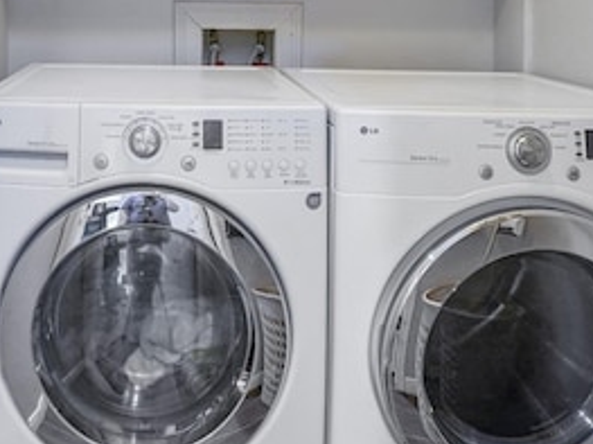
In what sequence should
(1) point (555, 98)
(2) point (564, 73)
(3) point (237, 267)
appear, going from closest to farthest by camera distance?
(3) point (237, 267)
(1) point (555, 98)
(2) point (564, 73)

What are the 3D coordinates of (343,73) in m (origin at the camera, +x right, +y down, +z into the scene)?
(0.13, -0.42, 2.08)

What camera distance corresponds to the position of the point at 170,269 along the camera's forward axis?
1.51 metres

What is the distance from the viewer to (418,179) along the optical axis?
4.70 feet

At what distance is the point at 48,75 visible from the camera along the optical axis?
181cm

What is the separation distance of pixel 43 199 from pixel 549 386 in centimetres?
107

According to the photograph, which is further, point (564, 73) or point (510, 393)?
point (564, 73)

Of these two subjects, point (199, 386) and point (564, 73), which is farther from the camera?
point (564, 73)

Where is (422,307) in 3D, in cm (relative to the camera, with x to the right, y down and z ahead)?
(23, 15, 144)

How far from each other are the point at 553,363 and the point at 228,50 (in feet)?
4.22

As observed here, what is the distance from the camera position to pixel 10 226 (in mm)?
1377

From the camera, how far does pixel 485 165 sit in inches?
57.0

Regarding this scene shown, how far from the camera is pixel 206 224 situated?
141cm

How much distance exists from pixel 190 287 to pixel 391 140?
0.50m

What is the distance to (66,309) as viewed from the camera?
1484 mm

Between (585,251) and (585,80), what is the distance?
650mm

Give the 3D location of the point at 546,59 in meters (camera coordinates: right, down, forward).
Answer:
(0.68, -0.46, 2.11)

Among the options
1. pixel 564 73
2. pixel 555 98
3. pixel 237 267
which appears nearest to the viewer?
pixel 237 267

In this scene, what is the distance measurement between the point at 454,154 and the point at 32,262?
0.83 metres

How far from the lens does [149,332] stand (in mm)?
1526

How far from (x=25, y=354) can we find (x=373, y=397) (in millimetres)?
672

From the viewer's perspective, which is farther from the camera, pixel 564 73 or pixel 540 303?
pixel 564 73

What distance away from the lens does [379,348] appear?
146 cm
